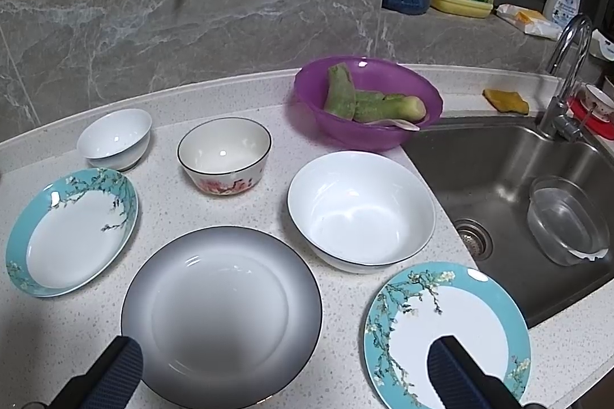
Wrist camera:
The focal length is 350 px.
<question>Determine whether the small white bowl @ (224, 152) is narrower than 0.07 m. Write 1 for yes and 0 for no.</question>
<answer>0</answer>
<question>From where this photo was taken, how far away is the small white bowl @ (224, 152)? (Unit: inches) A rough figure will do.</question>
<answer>Approximately 18 in.</answer>
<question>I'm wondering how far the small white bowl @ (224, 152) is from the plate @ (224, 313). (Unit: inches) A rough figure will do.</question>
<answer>They're about 9 in apart.</answer>
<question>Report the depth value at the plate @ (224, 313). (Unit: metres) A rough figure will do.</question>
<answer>0.33 m or so.</answer>
